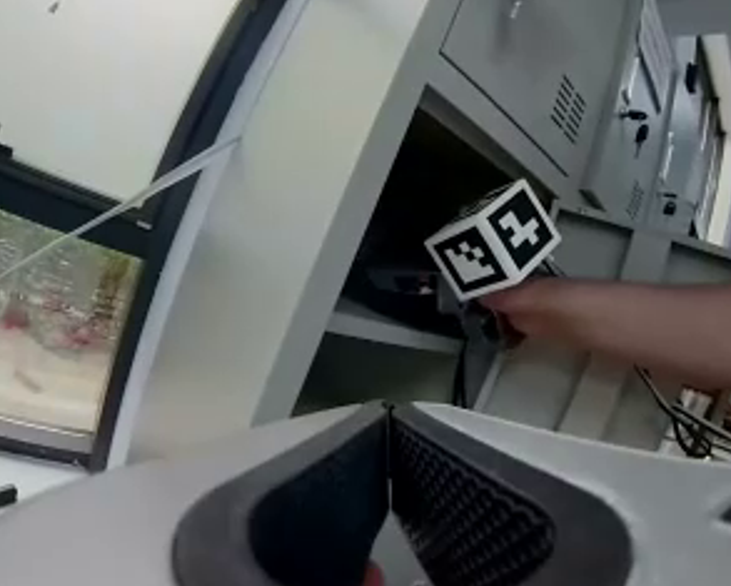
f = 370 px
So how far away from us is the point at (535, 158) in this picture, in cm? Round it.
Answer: 36 cm.
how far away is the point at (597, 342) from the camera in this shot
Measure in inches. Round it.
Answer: 12 in.
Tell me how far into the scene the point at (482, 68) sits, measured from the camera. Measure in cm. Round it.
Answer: 29 cm.
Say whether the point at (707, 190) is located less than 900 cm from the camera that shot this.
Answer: Yes.
